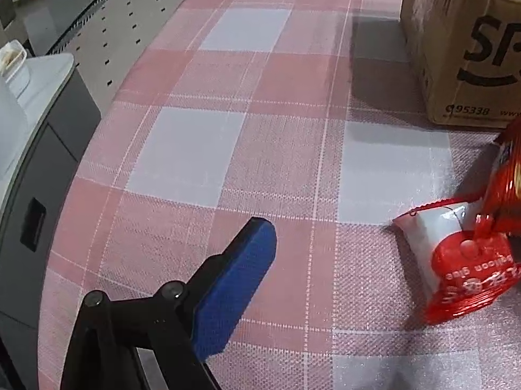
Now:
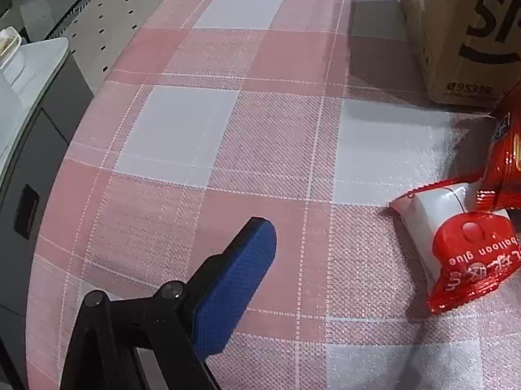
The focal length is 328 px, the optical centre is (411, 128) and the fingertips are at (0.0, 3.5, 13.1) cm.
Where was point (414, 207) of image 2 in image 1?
[416, 224]
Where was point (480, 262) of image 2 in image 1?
[476, 277]
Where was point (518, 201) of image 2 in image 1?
[515, 226]
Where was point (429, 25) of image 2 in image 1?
[428, 48]
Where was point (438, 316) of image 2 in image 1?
[435, 328]
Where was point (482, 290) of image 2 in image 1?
[477, 304]
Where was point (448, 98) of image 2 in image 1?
[448, 119]
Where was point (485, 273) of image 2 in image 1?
[480, 289]
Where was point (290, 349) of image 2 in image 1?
[298, 360]
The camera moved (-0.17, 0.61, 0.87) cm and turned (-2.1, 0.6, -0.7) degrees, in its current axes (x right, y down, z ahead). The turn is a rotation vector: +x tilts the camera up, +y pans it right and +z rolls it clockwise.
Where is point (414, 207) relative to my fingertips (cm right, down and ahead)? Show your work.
In image 1: (416, 224)
Lens distortion: small
Without the rotation = (416, 224) rotated by (2.1, -0.6, 0.7) degrees = (411, 211)
Disparity in y = 211 - 207 = 4 px, too small to triangulate
Estimated depth ≈ 16.1 cm
Right of the camera = (x - centre x) * depth / focal length = (414 - 411) * 16.1 / 328 = 0.1 cm
Down from the camera = (y - centre y) * depth / focal length = (207 - 128) * 16.1 / 328 = 3.9 cm
Offset = (right, down, depth) - fingertips = (0.1, 3.9, 16.1) - (0.0, 3.5, 13.1) = (0.1, 0.4, 3.0) cm
Is that point where the fingertips would close? no
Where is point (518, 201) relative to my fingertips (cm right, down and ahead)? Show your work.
In image 1: (515, 226)
Lens distortion: too large to triangulate
Estimated depth ≈ 16.1 cm
Right of the camera ≈ 5.5 cm
Down from the camera ≈ 3.8 cm
Offset = (right, down, depth) - fingertips = (5.5, 3.8, 16.1) - (0.0, 3.5, 13.1) = (5.5, 0.3, 3.0) cm
Is that point where the fingertips would close? no
